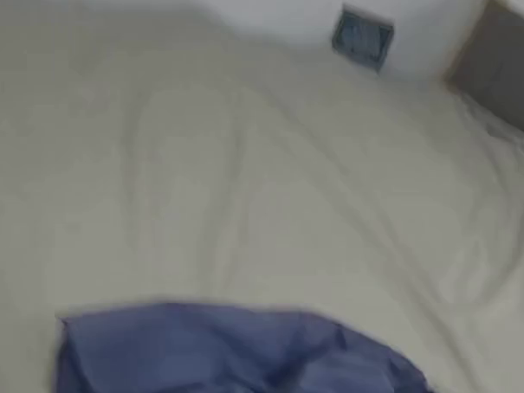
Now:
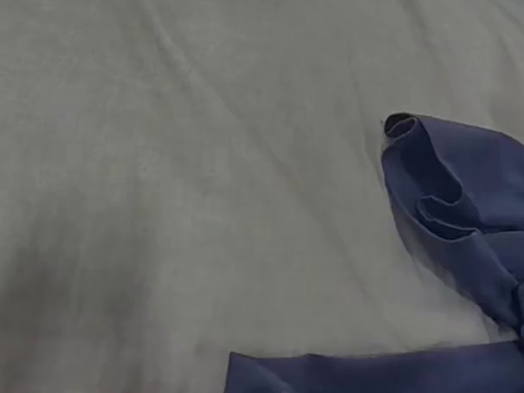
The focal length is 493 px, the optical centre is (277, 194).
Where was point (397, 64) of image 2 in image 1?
[88, 235]
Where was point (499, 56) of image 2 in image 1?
[225, 164]
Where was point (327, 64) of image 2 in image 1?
[14, 268]
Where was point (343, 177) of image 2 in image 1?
[10, 385]
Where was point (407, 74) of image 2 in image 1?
[96, 243]
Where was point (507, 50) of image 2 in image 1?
[240, 149]
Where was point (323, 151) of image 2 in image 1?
out of view
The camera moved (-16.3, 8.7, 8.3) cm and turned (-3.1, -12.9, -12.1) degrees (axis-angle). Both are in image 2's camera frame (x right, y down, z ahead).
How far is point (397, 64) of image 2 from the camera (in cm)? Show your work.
In image 1: (88, 235)
Lens distortion: too large to triangulate
Depth: about 36.1 cm
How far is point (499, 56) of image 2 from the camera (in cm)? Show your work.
In image 1: (225, 164)
Lens distortion: too large to triangulate
Depth: about 49.5 cm
